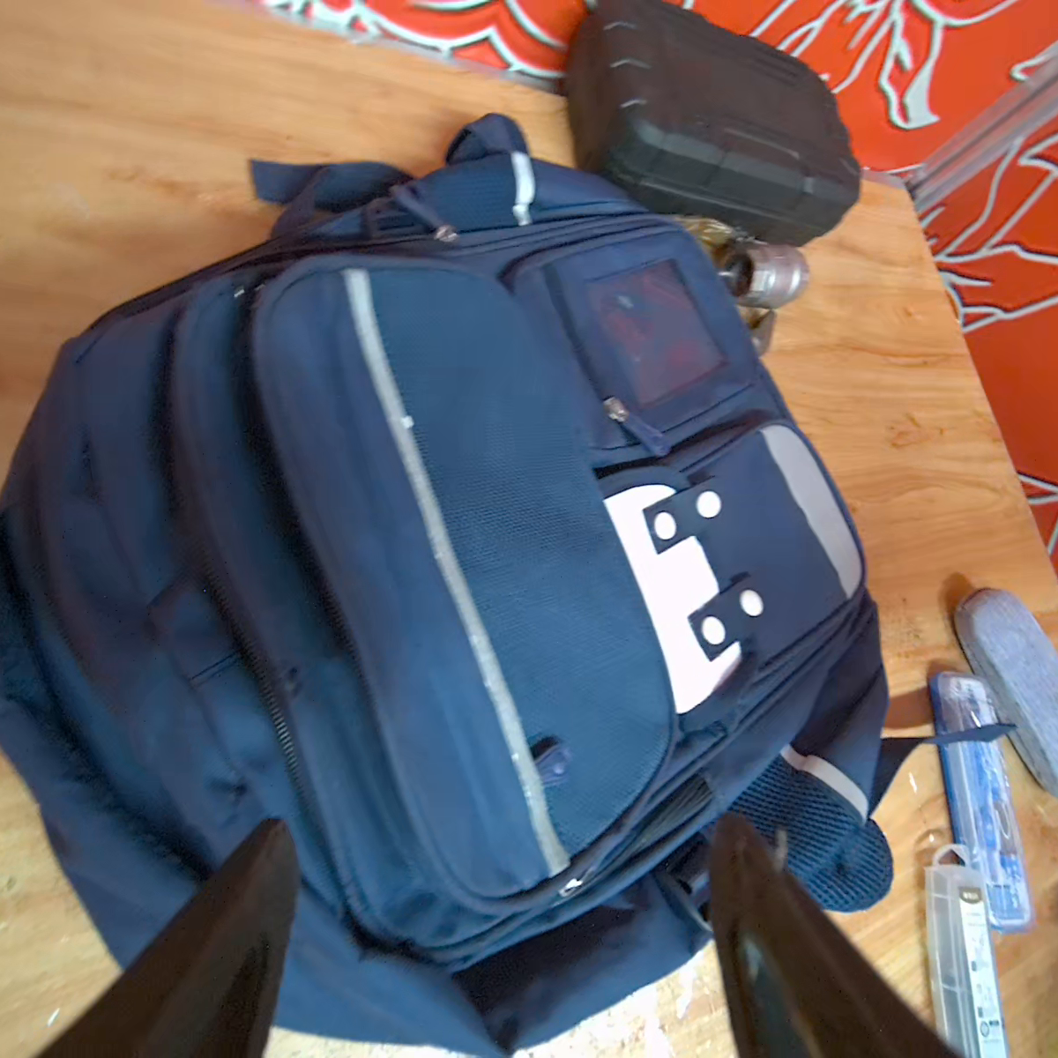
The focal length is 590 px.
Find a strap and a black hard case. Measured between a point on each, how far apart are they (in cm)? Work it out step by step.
Strap: at (340, 185), depth ~ 33.8 cm
Black hard case: at (705, 119), depth ~ 42.4 cm
Offset across the image ~ 25.3 cm
Depth offset = 42.4 - 33.8 = 8.6 cm
Straight-line distance = sqrt(offset across the image**2 + depth offset**2) = sqrt(25.3**2 + 8.6**2) = 26.7 cm
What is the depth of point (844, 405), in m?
0.513
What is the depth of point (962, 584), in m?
0.509
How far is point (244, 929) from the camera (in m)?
0.080
